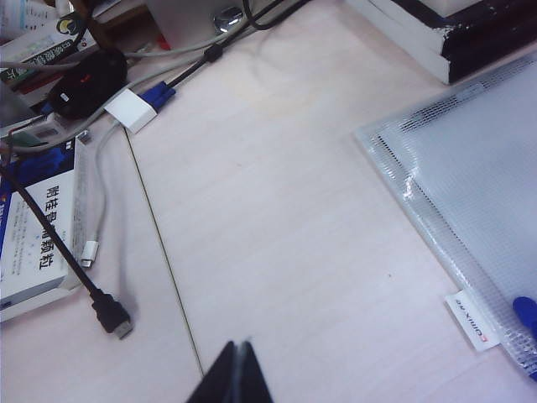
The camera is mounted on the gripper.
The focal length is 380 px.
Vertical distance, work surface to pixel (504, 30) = 3 cm
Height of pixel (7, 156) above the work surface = 3 cm
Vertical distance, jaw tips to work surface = 19 cm
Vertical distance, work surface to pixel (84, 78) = 4 cm
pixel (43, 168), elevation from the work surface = 2 cm
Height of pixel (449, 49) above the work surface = 3 cm
